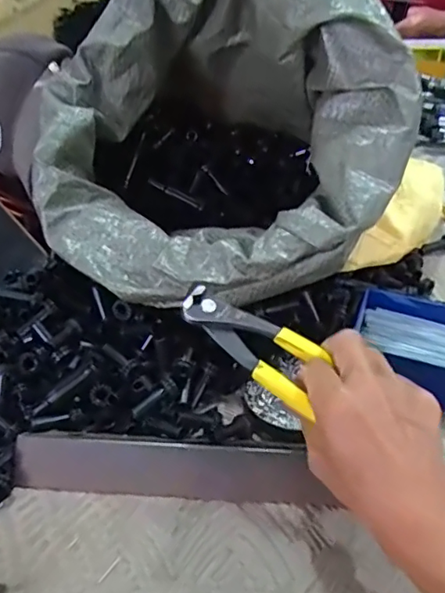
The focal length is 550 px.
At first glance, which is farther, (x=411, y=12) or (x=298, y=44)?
(x=411, y=12)

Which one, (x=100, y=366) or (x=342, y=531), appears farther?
(x=100, y=366)

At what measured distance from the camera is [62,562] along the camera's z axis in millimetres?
354

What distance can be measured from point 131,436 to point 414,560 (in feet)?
0.697

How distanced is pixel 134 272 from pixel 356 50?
24.5 cm

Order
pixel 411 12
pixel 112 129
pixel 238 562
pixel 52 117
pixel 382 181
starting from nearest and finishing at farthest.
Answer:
pixel 238 562, pixel 382 181, pixel 52 117, pixel 112 129, pixel 411 12

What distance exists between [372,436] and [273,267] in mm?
163

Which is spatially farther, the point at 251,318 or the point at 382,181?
the point at 382,181

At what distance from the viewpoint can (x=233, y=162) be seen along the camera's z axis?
0.623 meters

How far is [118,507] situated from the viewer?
380mm

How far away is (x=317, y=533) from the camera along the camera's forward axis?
0.361 metres

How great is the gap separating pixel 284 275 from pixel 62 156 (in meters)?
0.216

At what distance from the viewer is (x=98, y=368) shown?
16.56 inches

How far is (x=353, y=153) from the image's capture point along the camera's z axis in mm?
421

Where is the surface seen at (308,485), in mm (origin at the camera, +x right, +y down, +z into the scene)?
(60, 132, 385)

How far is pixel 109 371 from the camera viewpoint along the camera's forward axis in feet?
1.401

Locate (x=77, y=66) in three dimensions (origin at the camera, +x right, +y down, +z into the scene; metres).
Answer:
(-0.134, -0.211, 0.497)

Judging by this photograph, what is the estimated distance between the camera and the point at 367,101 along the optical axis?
0.427 metres

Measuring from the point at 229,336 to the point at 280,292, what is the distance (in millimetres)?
114

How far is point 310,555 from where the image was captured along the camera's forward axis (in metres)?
0.350

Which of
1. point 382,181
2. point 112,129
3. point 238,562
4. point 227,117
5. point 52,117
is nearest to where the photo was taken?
point 238,562

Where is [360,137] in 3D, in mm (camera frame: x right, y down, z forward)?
(106, -123, 418)

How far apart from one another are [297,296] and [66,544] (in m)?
0.255
